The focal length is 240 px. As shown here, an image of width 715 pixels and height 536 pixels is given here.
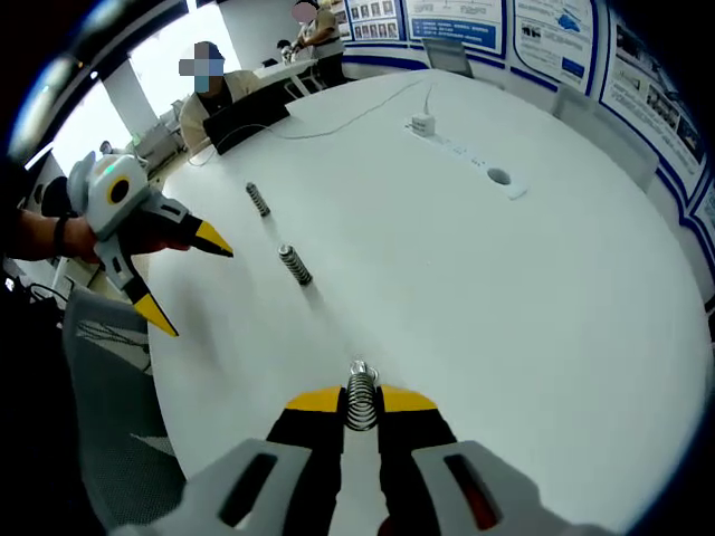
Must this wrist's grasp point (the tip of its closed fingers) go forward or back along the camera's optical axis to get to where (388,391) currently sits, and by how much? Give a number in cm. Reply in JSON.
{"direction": "back", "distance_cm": 2.7}

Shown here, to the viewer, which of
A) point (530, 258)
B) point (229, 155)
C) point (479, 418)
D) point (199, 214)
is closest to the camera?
point (479, 418)

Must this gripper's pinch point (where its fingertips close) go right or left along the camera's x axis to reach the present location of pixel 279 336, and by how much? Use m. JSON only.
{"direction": "left", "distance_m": 0.087}

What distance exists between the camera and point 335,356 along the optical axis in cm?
20.6

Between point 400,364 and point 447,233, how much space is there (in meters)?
0.155

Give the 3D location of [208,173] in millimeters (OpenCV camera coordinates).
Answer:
(-372, -249, 439)

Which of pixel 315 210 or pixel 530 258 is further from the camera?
pixel 315 210

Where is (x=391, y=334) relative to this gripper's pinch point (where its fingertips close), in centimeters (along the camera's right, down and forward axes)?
(2.3, -0.8, 8.5)

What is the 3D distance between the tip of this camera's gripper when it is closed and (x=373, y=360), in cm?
7.7

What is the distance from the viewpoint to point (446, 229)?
0.259 metres

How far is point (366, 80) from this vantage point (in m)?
0.628

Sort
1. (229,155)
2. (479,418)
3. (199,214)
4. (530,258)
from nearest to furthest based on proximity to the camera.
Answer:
(479,418)
(530,258)
(199,214)
(229,155)

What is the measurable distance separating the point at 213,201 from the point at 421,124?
406 mm

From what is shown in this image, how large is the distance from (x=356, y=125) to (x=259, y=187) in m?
0.241

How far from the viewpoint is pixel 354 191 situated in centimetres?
31.1

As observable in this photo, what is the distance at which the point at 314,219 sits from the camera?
29.4cm

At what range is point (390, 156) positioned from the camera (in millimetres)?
344

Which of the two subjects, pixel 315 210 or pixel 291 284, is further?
pixel 315 210

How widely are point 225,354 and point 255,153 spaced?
42.7cm

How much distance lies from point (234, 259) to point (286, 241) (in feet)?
0.261

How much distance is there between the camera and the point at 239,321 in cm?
23.6

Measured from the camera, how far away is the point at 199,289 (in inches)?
10.50

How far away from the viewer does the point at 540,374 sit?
0.541ft

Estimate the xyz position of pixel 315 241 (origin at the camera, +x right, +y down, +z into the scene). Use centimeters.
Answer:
(-5.6, -4.2, 27.5)

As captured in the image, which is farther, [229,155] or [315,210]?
[229,155]

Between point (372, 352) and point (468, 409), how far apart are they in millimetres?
103

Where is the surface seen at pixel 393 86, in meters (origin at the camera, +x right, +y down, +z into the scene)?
(0.099, -0.601, 0.559)
